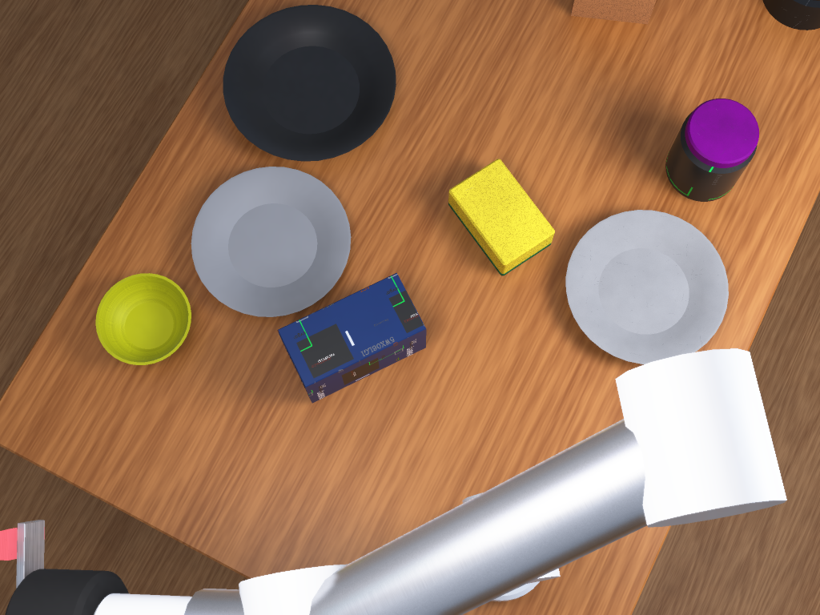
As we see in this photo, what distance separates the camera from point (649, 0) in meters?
1.283

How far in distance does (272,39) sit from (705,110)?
0.486m

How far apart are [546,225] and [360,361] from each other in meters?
0.248

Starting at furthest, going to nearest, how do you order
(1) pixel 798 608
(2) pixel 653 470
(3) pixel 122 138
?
(3) pixel 122 138 → (1) pixel 798 608 → (2) pixel 653 470

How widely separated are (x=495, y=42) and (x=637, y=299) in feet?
1.115

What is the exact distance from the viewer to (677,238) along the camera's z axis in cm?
124.2

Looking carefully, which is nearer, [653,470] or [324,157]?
[653,470]

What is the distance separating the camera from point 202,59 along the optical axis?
2.113 metres

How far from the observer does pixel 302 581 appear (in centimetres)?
68.5

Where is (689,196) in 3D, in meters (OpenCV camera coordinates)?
(0.302, -0.120, 1.258)

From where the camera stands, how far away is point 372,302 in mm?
1160

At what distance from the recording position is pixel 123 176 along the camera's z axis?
204.9 centimetres

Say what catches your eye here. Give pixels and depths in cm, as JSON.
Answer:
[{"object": "bowl", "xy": [143, 319], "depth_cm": 123.3}, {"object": "box", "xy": [354, 337], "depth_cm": 115.0}]

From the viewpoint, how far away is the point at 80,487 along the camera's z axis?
118.7 cm

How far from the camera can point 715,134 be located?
1179mm

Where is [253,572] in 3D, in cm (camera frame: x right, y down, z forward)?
(-15.6, 26.5, 116.0)

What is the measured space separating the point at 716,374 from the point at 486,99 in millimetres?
776

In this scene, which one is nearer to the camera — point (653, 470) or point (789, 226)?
point (653, 470)
